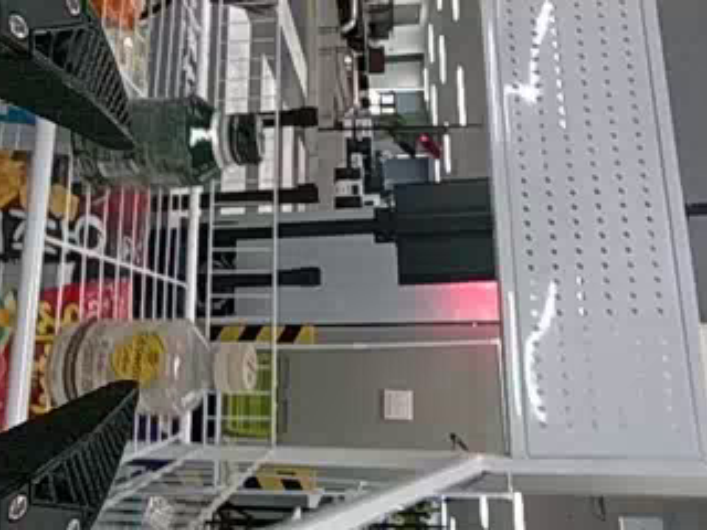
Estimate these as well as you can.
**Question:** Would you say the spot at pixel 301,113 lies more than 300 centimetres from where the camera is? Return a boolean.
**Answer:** false

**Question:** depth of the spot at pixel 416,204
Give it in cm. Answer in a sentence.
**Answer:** The spot at pixel 416,204 appears at a camera distance of 151.0 centimetres.

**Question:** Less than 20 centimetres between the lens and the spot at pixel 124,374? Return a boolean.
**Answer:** false

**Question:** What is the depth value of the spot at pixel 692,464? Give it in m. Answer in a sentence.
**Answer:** Relative to the camera, the spot at pixel 692,464 sits at a depth of 0.476 metres.

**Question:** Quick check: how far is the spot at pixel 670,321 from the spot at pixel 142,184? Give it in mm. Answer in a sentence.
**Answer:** A straight line from the spot at pixel 670,321 to the spot at pixel 142,184 would be 513 millimetres long.

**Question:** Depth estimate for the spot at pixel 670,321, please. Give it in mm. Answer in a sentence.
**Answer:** From where the picture was taken, the spot at pixel 670,321 is about 499 millimetres away.

